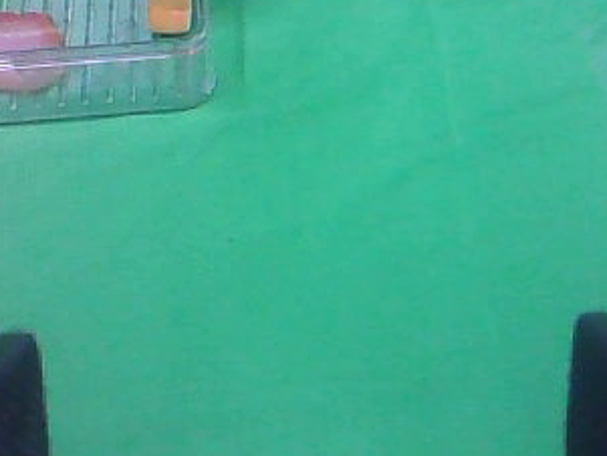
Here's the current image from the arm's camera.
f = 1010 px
Operator: How far is pixel column 81, row 440 from me, looking through this camera in inches? Tell me briefly.
Robot: Somewhere near 14.7 inches.
Operator: How far is pixel column 19, row 83 from me, looking through this camera in inches? Tell me briefly.
Robot: Somewhere near 17.6 inches.
Operator: How far is pixel column 357, row 182 from me, looking through this camera in inches? Tell me briefly.
Robot: Somewhere near 17.0 inches.
Operator: How far is pixel column 132, row 59 from me, looking through this camera in inches? Tell me briefly.
Robot: Somewhere near 16.6 inches.
Operator: How far is pixel column 194, row 275 from me, looking through this camera in inches? Tell me briefly.
Robot: Somewhere near 16.1 inches.
Operator: How far is pixel column 257, row 289 from me, looking through this camera in inches? Tell me briefly.
Robot: Somewhere near 15.9 inches.
Operator: Depth to pixel column 136, row 152, please. I need it in inches. Tell me briefly.
Robot: 17.5 inches from the camera.
Operator: Pixel column 81, row 440 and pixel column 257, row 289: distance in inches? Answer in a sentence.
Robot: The distance is about 3.4 inches.
